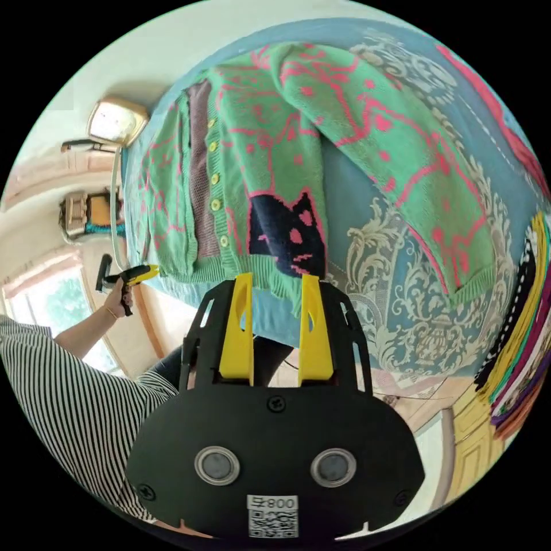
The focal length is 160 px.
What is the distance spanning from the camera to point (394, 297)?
22.1cm

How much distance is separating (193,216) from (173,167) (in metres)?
0.206

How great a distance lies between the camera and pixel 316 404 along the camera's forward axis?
0.044 m

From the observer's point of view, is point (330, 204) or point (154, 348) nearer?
point (330, 204)

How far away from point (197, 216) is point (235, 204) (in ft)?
0.522

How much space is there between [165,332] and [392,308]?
3412 millimetres

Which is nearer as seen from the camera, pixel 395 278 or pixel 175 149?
pixel 395 278

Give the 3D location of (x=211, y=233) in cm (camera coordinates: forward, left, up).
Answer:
(35.8, 16.0, 11.1)

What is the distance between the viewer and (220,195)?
29.6 cm

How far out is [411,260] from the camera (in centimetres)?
19.4

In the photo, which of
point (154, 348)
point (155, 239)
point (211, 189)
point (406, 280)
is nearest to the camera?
point (406, 280)

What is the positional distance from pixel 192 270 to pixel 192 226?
4.93 inches

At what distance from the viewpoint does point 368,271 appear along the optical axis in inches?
9.22

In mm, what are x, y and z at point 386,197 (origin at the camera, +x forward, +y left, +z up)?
(183, -156, 118)

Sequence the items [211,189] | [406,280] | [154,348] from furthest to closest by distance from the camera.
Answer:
[154,348], [211,189], [406,280]

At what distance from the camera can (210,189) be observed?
1.057ft

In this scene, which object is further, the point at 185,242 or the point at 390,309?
the point at 185,242

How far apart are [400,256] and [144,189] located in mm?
837

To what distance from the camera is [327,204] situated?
23.7cm

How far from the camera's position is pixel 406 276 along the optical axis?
204 mm

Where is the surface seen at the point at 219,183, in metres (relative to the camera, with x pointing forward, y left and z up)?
(0.290, 0.123, 0.200)

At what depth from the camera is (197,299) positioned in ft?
1.476

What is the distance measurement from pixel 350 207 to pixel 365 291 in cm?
13.6
